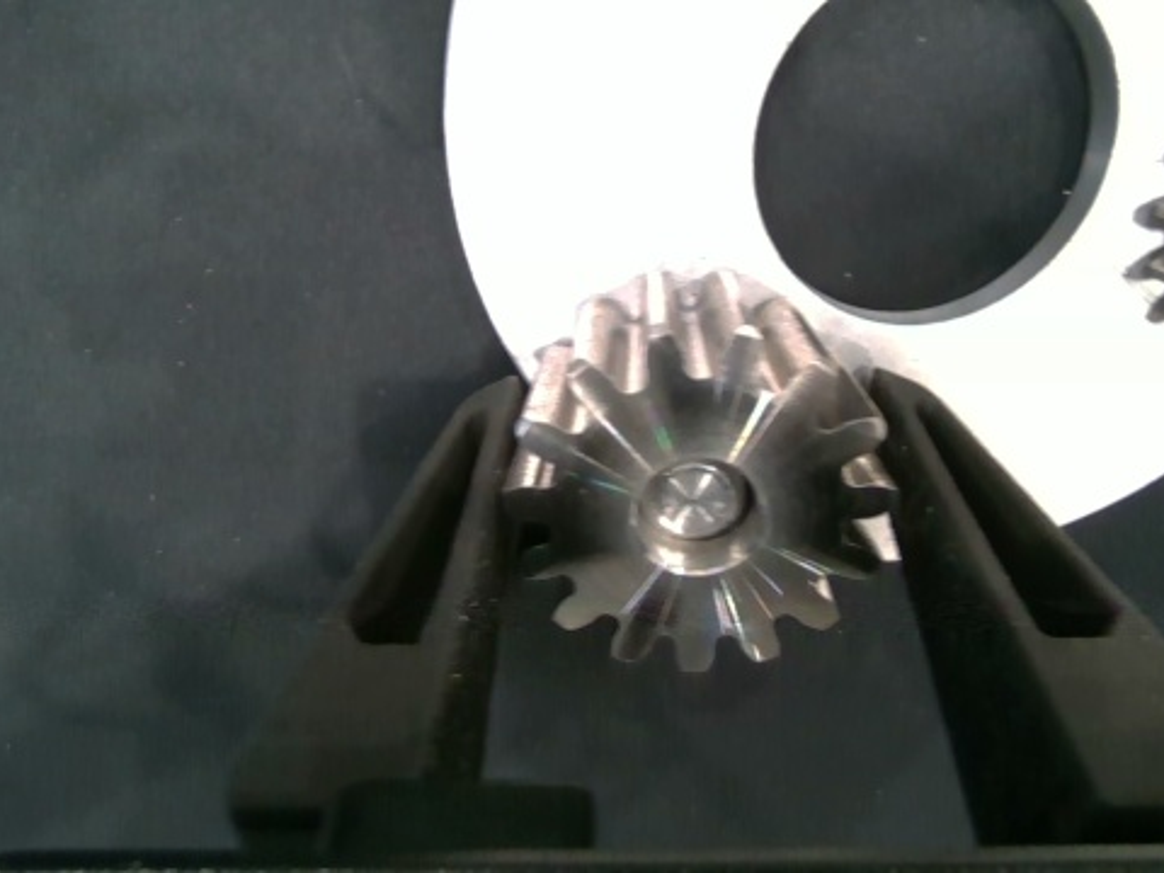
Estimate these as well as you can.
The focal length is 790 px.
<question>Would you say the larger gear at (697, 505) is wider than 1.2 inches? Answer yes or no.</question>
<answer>yes</answer>
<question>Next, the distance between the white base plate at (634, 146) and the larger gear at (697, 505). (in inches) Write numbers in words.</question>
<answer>two inches</answer>
